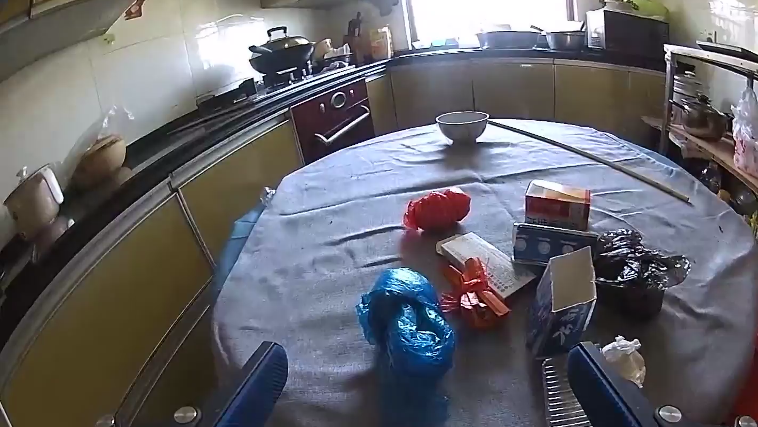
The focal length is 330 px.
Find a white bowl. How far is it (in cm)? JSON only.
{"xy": [462, 126], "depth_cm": 65.6}
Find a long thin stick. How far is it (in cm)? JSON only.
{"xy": [613, 165], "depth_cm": 53.6}
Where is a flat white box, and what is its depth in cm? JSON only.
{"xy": [487, 258], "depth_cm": 33.7}
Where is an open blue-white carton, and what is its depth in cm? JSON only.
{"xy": [563, 303], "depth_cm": 20.8}
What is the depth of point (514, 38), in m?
1.433
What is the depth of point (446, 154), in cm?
65.3
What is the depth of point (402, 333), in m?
0.221
